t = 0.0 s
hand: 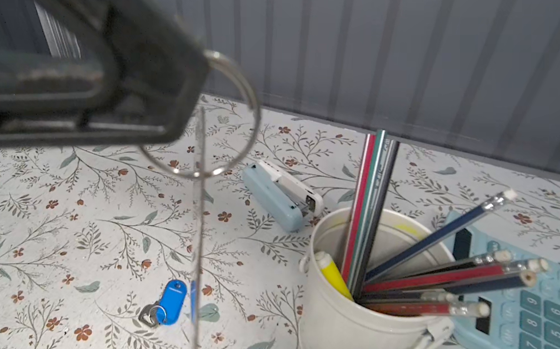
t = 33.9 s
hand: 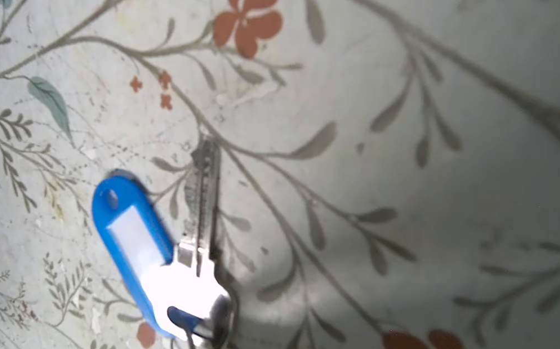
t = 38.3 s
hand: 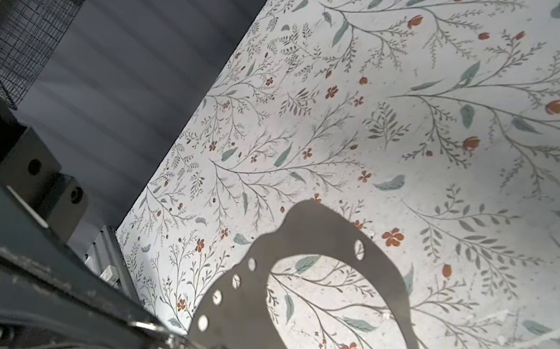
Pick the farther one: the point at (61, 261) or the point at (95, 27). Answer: point at (95, 27)
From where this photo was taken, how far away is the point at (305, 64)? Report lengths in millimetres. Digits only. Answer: 541
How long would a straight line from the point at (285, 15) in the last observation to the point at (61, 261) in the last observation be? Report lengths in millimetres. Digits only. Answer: 611
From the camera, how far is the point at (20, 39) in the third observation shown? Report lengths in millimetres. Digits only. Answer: 521
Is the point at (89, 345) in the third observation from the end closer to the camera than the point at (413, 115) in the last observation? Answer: yes
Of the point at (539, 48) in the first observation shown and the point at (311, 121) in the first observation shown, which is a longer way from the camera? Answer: point at (311, 121) in the first observation shown
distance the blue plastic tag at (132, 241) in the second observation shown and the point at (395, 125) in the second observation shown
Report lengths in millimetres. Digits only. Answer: 75
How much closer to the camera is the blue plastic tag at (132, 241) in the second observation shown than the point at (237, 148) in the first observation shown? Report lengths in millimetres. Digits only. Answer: 456
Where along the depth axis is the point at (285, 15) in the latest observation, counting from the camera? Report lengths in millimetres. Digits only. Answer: 639
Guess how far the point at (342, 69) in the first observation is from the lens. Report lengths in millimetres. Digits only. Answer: 604
